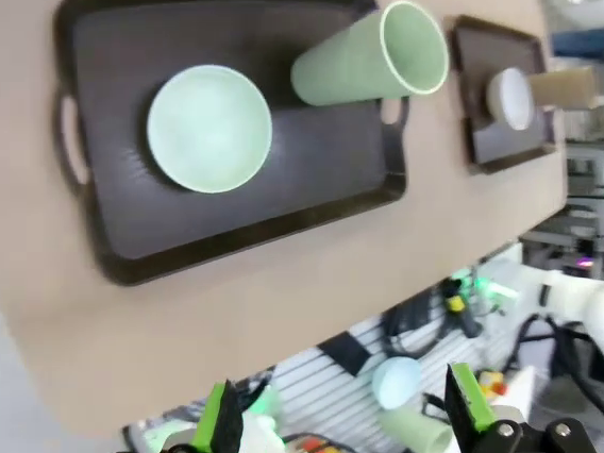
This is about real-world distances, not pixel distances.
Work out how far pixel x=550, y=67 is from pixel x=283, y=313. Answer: That's roughly 928 mm.
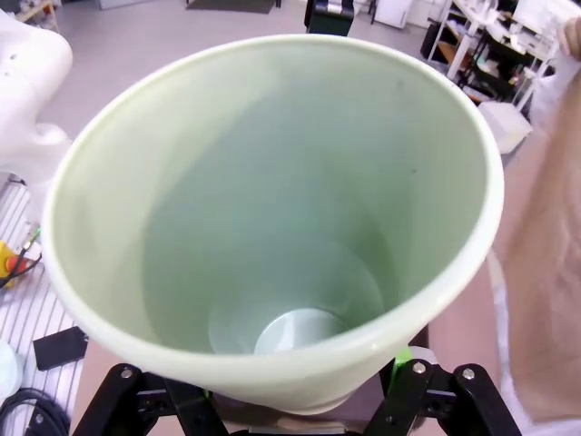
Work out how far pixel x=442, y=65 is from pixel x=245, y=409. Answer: That's roughly 3178 mm.
